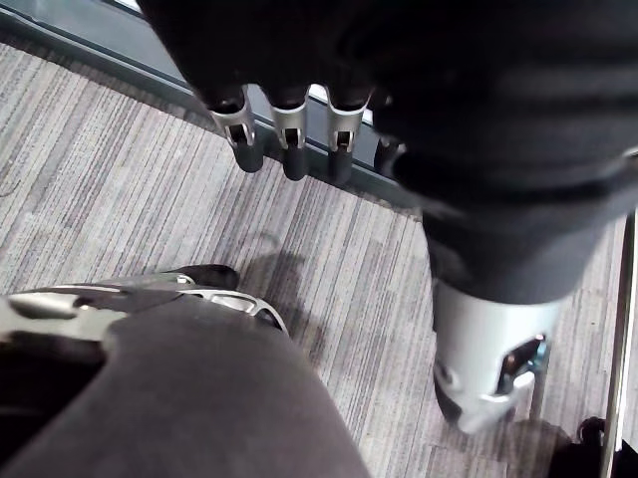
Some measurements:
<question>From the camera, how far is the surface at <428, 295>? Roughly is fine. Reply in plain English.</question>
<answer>Maybe 25in.</answer>
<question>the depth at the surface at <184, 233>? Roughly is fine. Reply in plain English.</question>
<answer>Roughly 21in from the viewpoint.</answer>
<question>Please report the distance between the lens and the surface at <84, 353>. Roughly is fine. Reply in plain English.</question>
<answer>About 5in from the camera.</answer>
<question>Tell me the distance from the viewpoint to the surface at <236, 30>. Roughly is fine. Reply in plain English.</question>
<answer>Depth: 3in.</answer>
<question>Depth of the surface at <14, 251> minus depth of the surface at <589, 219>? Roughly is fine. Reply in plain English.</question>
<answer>16in farther.</answer>
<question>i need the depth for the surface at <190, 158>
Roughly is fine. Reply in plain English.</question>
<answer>Maybe 22in.</answer>
